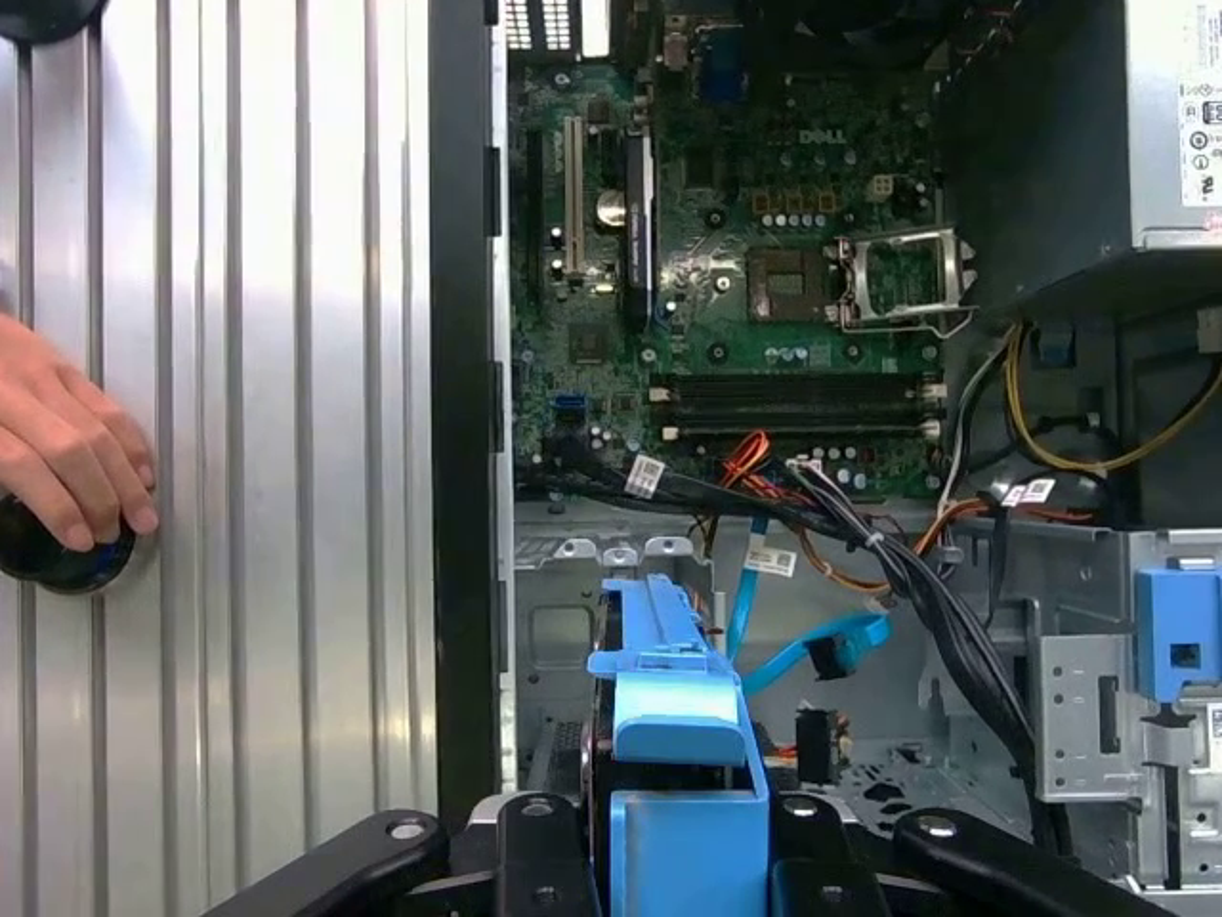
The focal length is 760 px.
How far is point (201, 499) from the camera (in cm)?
43.2
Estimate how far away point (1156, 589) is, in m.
0.27
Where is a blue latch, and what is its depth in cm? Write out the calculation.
Location: (1177, 600)
Endpoints: (1179, 572), (1179, 696)
Size in pixels = 696 - 572 = 124 px
Actual size ≈ 4.4 cm
Distance = focal length * actual size / size in pixels = 760 * 4.4 / 124 = 27.0 cm
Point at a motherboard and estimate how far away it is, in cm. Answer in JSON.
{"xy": [701, 220], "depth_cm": 42.3}
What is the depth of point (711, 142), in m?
0.42
